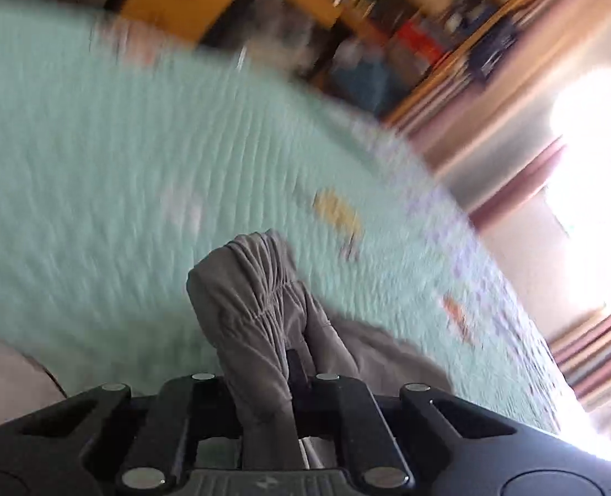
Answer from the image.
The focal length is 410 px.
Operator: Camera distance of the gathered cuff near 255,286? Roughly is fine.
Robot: 14 centimetres
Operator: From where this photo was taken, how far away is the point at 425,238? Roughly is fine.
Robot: 80 centimetres
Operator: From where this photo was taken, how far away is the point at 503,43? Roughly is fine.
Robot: 177 centimetres
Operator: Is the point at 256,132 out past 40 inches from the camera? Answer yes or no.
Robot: no
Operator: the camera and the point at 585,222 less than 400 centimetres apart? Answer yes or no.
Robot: yes
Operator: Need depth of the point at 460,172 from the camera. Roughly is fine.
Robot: 210 centimetres
